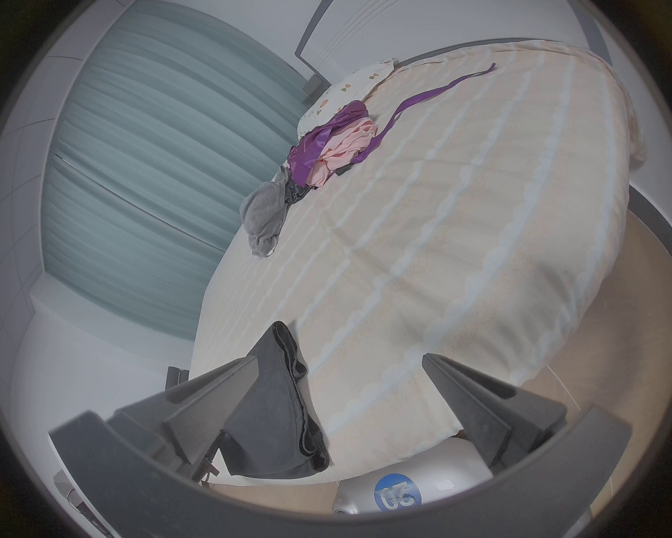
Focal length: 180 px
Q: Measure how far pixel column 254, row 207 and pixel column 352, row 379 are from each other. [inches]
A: 20.5
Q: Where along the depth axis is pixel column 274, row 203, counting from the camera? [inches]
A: 20.6
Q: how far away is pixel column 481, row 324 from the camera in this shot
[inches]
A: 4.5
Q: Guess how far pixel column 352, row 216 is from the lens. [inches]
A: 11.4
